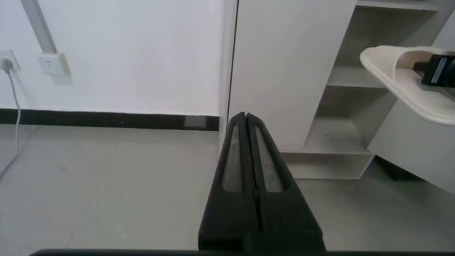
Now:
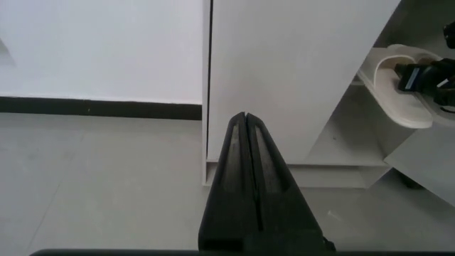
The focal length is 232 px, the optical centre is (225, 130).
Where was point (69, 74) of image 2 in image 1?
[113, 91]
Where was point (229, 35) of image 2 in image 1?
[250, 47]
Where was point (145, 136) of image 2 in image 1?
[170, 142]
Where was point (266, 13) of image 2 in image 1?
[273, 34]
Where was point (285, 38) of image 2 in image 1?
[285, 50]
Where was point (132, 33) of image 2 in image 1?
[168, 58]
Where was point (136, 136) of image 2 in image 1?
[163, 142]
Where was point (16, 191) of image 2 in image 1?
[67, 184]
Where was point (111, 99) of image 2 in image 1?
[144, 112]
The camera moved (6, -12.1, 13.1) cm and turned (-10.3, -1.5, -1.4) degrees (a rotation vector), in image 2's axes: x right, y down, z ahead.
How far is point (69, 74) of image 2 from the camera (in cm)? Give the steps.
In image 1: (113, 91)
Lens distortion: small
Without the rotation = (113, 91) rotated by (10.3, 1.5, 1.4) degrees = (117, 44)
Shift in x = 117 − 69 = 48 px
Pixels from centre = 117 − 225 = -108 px
Depth = (focal length × move right − pixels from centre × move ahead) ÷ shift = (232 × 6 − (-108) × 13.1) ÷ 48 = (1392 − (-1414.8)) ÷ 48 = 2806.8 ÷ 48 = 58.5 cm
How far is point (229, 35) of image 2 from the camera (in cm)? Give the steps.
In image 1: (250, 47)
Lens distortion: small
Without the rotation = (250, 47) rotated by (10.3, 1.5, 1.4) degrees = (261, -3)
Shift in y = -3 − 35 = -38 px
Pixels from centre = -3 − 130 = -133 px
Depth = (focal length × move down − pixels from centre × move ahead) ÷ shift = (232 × (-12.1) − (-133) × 13.1) ÷ (-38) = (-2807.2 − (-1742.3)) ÷ (-38) = -1064.9 ÷ (-38) = 28.0 cm
